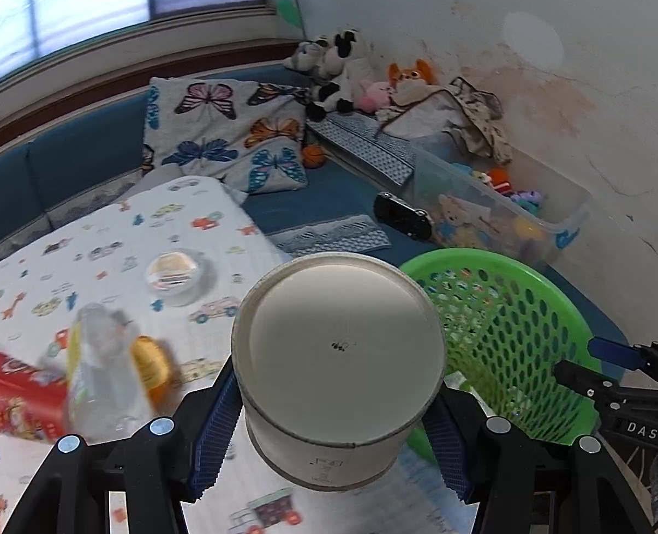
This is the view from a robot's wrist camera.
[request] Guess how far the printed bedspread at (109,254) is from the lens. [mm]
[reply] 380
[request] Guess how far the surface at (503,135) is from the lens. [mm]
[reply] 793
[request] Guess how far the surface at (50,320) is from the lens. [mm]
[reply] 293
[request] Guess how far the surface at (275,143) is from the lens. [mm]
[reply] 1095
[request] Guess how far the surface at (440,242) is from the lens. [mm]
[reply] 844
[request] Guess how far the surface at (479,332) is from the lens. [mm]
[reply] 436
